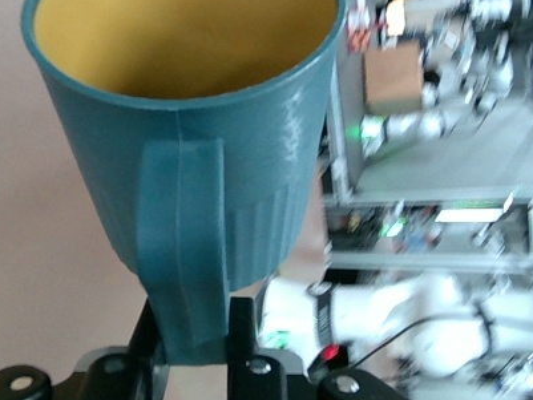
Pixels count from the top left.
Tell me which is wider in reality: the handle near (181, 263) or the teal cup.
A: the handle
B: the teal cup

B

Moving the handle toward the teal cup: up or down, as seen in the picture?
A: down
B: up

B

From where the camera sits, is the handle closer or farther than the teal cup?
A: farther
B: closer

B

